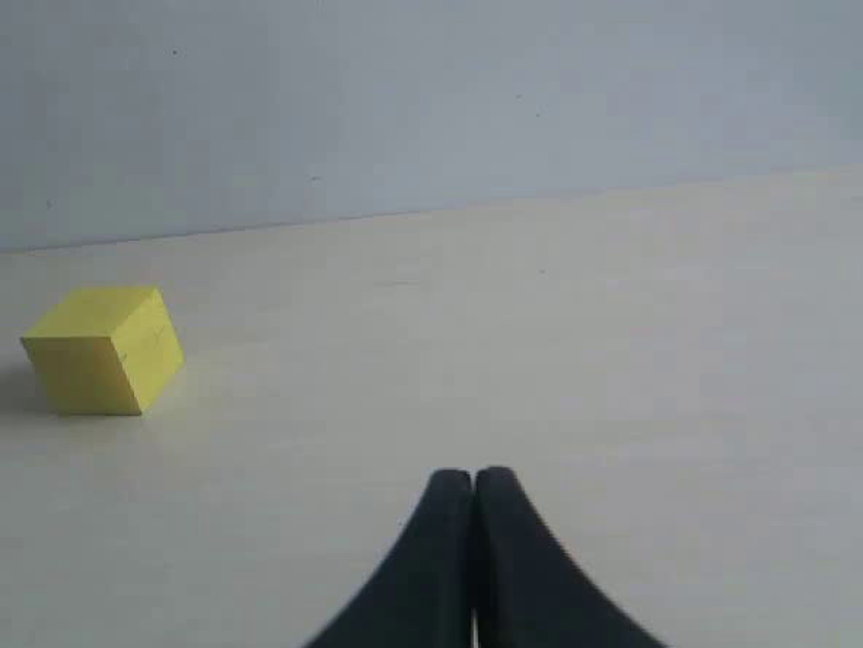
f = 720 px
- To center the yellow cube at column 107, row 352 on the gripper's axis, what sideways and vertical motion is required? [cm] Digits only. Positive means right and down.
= -20.9, 9.3
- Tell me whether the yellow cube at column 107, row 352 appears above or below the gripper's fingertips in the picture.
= above
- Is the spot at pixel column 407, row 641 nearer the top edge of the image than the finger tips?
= no
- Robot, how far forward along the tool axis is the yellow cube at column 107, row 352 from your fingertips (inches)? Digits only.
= 11.7
